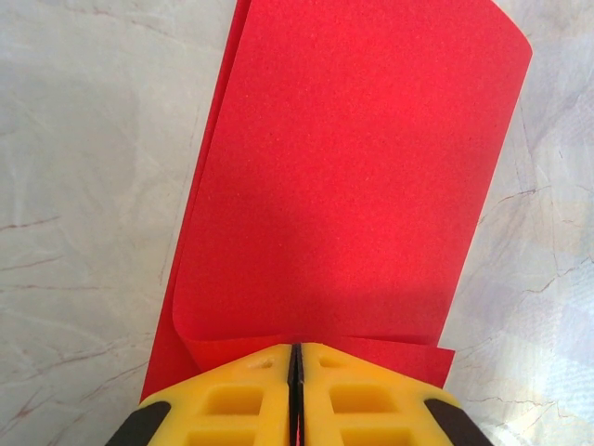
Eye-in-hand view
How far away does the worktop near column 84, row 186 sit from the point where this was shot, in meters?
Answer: 0.061 m
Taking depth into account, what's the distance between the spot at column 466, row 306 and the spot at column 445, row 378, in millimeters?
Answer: 28 mm
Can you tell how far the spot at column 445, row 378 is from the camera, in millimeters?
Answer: 135 mm
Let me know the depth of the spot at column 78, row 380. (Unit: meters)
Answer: 0.067 m
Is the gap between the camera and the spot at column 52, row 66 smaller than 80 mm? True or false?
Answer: true
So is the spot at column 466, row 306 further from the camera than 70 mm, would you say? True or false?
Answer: true
